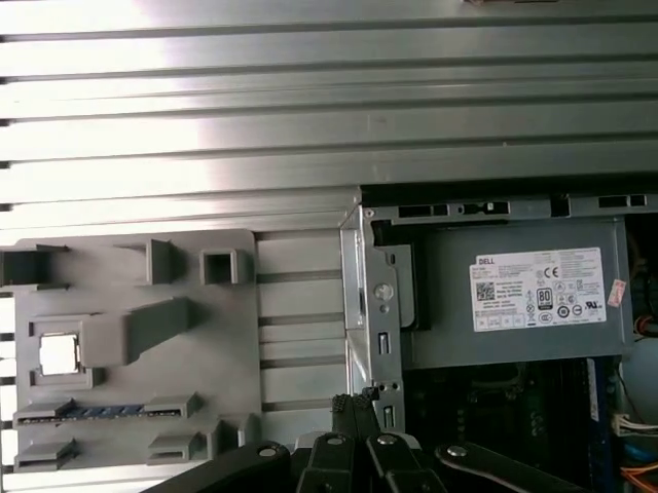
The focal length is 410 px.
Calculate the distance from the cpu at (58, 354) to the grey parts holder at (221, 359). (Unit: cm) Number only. 14.1
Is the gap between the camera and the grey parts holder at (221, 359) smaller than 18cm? no
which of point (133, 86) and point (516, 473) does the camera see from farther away point (133, 86)
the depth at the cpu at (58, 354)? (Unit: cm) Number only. 35.3
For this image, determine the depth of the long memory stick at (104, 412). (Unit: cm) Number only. 35.5
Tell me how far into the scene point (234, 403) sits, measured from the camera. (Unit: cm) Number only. 37.1
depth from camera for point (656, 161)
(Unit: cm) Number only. 39.6
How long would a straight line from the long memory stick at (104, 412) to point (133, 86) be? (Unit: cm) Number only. 30.0
